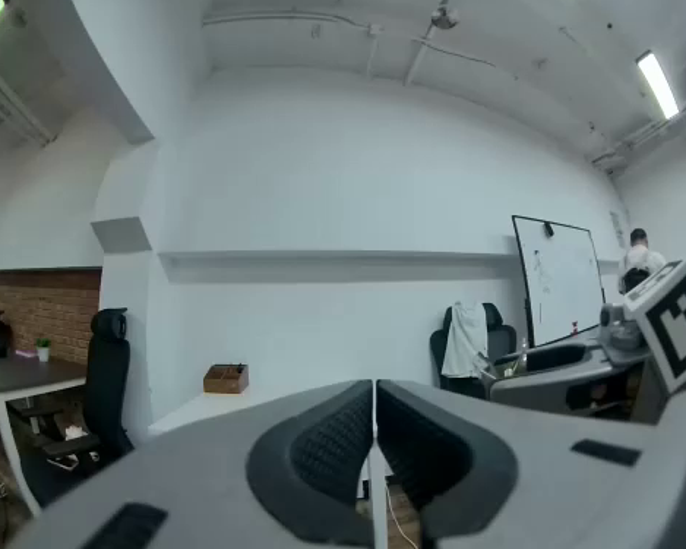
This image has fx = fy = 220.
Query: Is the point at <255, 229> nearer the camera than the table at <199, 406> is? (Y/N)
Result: N
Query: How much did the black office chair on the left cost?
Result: I can't tell the chair's price from a photo.
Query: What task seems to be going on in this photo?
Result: Unclear; the gripper isn't holding anything
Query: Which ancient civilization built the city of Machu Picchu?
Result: The Inca civilization built Machu Picchu.
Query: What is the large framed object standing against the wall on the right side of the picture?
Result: It is a whiteboard with a dark frame.
